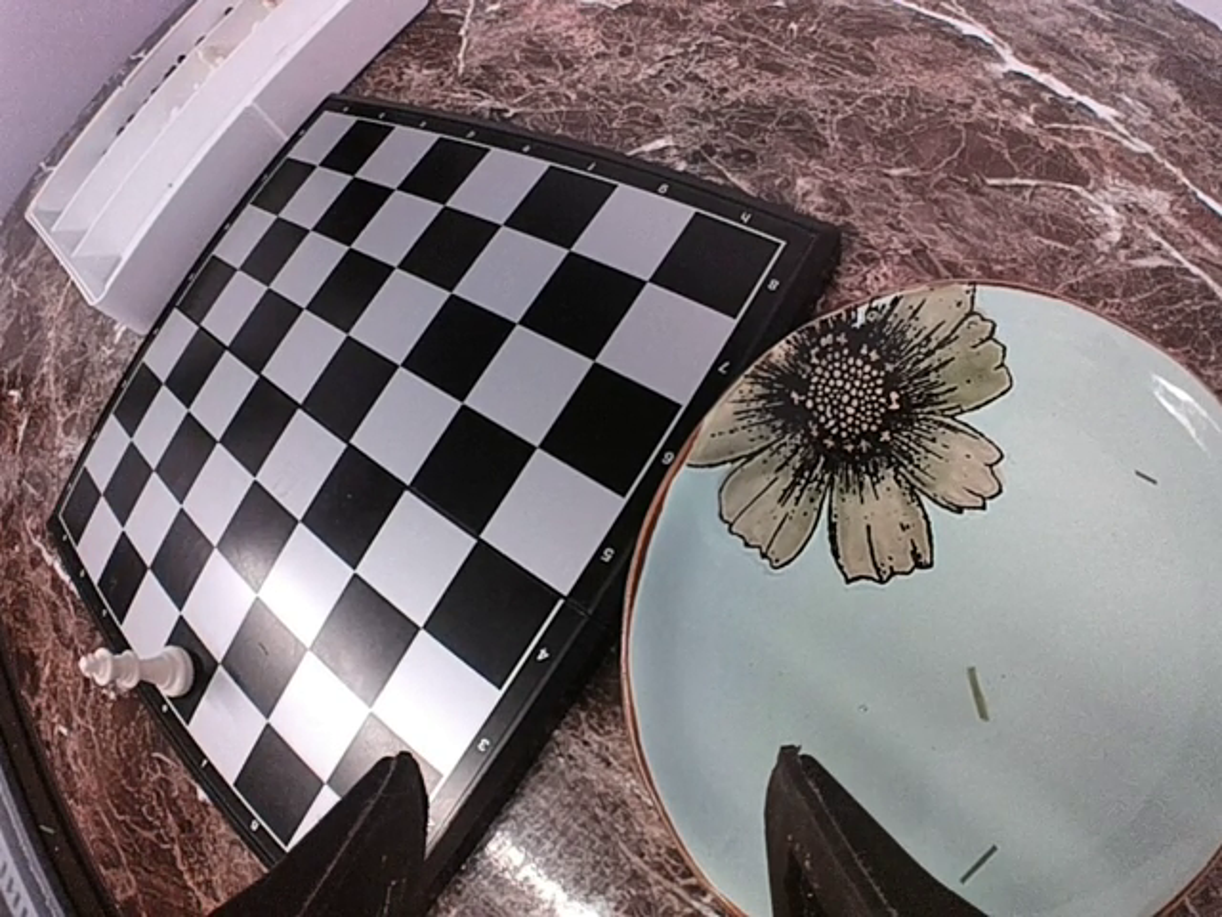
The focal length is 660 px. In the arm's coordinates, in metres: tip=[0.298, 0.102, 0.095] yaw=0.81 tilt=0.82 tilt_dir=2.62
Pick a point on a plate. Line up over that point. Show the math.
Plate: at (927, 562)
Going straight down, the gripper lands at: (664, 750)
Error right in the image ≈ 0.073 m
Error up in the image ≈ 0.045 m
Image right, in the arm's axes = (cos(yaw), sin(yaw)) = (cos(0.81), sin(0.81)) = (0.689, 0.724)
Image up, in the arm's axes = (-sin(yaw), cos(yaw)) = (-0.724, 0.689)
Move = error right · image right + error up · image up = 0.073 · (0.689, 0.724) + 0.045 · (-0.724, 0.689) = (0.018, 0.084) m
Target = tip + move = (0.298, 0.102) + (0.018, 0.084) = (0.316, 0.186) m
Length of the move = √(0.018² + 0.084²) = 0.086 m
Already lined up (within 0.02 m)? 0.086 ≥ 0.02, so no
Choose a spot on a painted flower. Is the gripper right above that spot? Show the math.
Painted flower: at (842, 421)
Going straight down, the gripper lands at: (664, 750)
Error right in the image ≈ 0.054 m
Error up in the image ≈ 0.087 m
Image right, in the arm's axes = (cos(yaw), sin(yaw)) = (cos(0.81), sin(0.81)) = (0.689, 0.724)
Image up, in the arm's axes = (-sin(yaw), cos(yaw)) = (-0.724, 0.689)
Move = error right · image right + error up · image up = 0.054 · (0.689, 0.724) + 0.087 · (-0.724, 0.689) = (-0.026, 0.099) m
Target = tip + move = (0.298, 0.102) + (-0.026, 0.099) = (0.272, 0.201) m
Length of the move = √((-0.026)² + 0.099²) = 0.102 m
Lined up (within 0.02 m)? 0.102 ≥ 0.02, so no
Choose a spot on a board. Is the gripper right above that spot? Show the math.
Board: at (371, 469)
Going straight down, the gripper lands at: (664, 750)
Error right in the image ≈ -0.095 m
Error up in the image ≈ 0.085 m
Image right, in the arm's axes = (cos(yaw), sin(yaw)) = (cos(0.81), sin(0.81)) = (0.689, 0.724)
Image up, in the arm's axes = (-sin(yaw), cos(yaw)) = (-0.724, 0.689)
Move = error right · image right + error up · image up = -0.095 · (0.689, 0.724) + 0.085 · (-0.724, 0.689) = (-0.127, -0.010) m
Target = tip + move = (0.298, 0.102) + (-0.127, -0.010) = (0.171, 0.092) m
Length of the move = √((-0.127)² + (-0.010)²) = 0.127 m
Lined up (within 0.02 m)? 0.127 ≥ 0.02, so no
